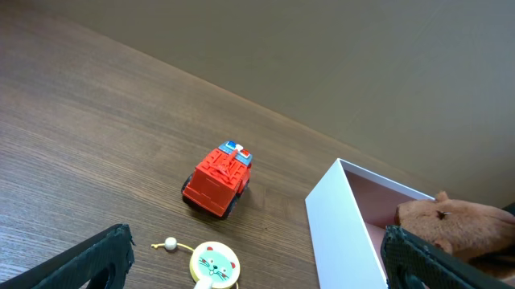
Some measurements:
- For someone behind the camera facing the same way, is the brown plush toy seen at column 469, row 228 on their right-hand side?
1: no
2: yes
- 2
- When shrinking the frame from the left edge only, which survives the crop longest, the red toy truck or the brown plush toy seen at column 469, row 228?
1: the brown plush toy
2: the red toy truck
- 1
